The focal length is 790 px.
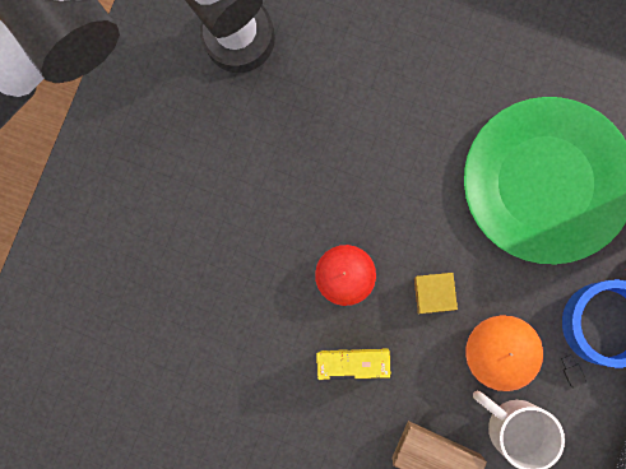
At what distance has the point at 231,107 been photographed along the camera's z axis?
0.952m

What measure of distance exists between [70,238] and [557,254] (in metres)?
0.568

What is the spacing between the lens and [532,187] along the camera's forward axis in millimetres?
911

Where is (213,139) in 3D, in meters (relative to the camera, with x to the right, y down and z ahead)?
(-0.119, -0.113, 0.950)

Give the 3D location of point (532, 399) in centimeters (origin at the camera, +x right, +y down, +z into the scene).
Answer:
(24.7, 18.6, 88.8)

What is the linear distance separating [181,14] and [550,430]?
64.7 centimetres

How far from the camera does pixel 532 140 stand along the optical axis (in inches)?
36.09

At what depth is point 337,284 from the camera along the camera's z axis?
858mm

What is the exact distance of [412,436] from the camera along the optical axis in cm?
84.1

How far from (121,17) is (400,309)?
49.1 centimetres

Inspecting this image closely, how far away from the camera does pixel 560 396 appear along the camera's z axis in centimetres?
88.6

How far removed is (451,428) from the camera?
2.923 feet

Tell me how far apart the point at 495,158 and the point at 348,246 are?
20.1 centimetres

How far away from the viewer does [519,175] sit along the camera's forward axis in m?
0.913
